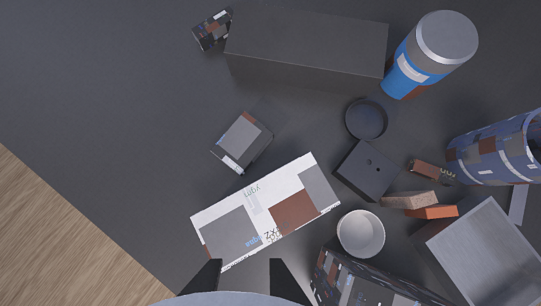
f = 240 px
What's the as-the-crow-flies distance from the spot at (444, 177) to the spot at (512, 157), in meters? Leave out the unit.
0.08
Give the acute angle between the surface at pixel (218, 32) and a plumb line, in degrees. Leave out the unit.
0
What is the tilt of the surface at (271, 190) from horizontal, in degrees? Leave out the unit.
0
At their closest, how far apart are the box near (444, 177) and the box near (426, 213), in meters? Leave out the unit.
0.03
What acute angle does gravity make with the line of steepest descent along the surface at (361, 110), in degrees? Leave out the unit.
90
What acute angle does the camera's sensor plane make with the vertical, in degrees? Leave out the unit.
79
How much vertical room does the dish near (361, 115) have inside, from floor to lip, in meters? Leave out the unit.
0.01
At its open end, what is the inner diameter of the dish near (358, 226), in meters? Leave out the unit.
0.06
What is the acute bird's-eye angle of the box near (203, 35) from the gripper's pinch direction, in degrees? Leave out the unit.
35
